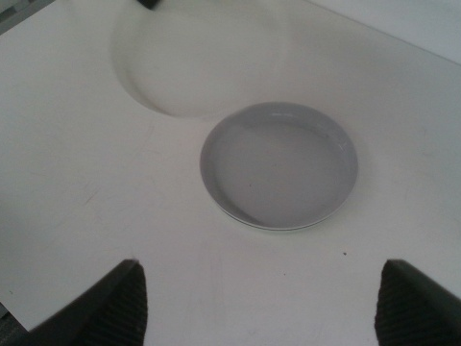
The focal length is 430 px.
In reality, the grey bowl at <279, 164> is 18.5 centimeters wide.
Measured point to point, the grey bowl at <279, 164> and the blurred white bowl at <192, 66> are 20.7 centimeters apart.
